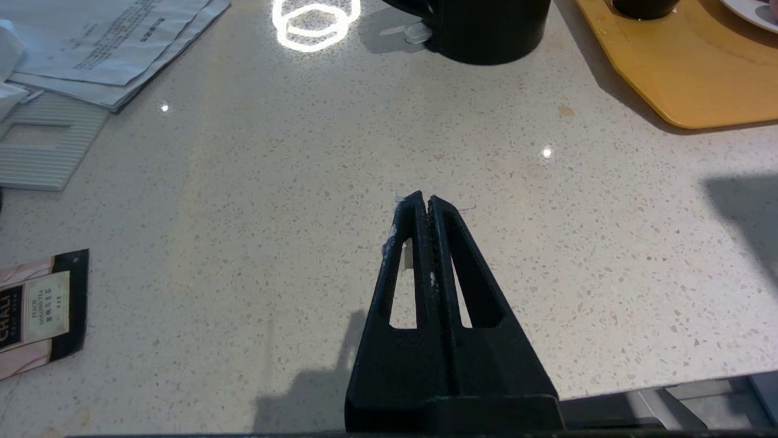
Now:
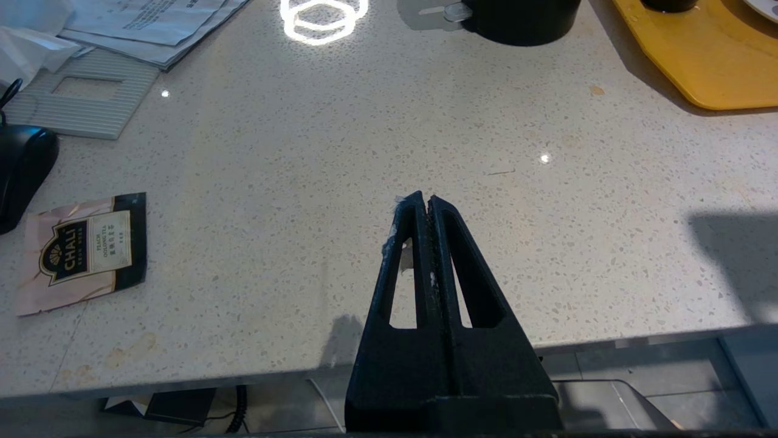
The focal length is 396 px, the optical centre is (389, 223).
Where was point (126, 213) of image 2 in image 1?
[66, 274]
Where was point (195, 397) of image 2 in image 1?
hidden
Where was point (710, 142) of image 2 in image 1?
[688, 164]
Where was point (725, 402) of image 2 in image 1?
[737, 407]
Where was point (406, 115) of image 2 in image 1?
[362, 150]
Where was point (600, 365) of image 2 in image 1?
hidden
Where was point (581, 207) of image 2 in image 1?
[547, 245]
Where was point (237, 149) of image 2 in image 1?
[185, 197]
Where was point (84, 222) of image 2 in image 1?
[19, 288]
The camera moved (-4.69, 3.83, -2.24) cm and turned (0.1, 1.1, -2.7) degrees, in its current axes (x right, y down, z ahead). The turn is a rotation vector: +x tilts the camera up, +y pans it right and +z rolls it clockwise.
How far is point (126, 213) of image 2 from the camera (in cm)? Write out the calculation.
Same point in image 1: (66, 274)
Lens distortion: small
Corrected for the turn = (66, 274) rotated by (-0.1, -1.1, 2.7) degrees = (51, 260)
Disparity in x = 51 - 126 = -75 px
Pixels from centre = 51 - 389 = -338 px
Depth = (focal length * move right - pixels from centre * move ahead) / disparity = (396 * (-4.69) - (-338) * (-2.24)) / (-75) = (-1857.24 - 757.12) / (-75) = -2614.36 / (-75) = 34.9 cm
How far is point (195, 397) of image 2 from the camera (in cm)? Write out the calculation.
Same point in image 1: hidden, so can't triangulate
Estimated depth ≈ 97.2 cm
